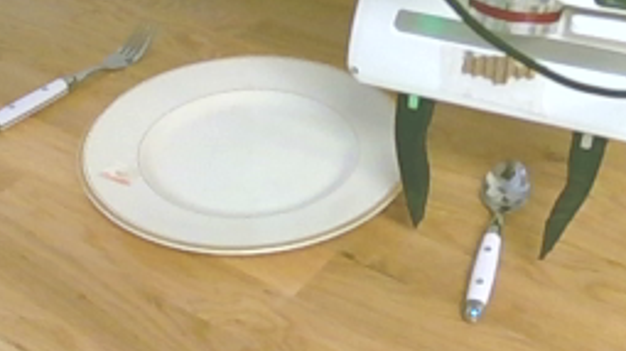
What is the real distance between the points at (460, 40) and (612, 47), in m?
0.086
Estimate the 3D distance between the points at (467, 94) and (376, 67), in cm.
5.9
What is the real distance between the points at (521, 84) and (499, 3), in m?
0.053
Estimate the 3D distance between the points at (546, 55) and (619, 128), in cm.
5.9
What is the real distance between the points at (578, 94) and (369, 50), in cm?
12.8
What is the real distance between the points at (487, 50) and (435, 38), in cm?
3.2
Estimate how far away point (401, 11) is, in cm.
57.6
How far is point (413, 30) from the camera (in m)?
0.576
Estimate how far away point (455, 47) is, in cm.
57.0
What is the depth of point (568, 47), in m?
0.544
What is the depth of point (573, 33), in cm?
53.5
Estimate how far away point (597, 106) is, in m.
0.550
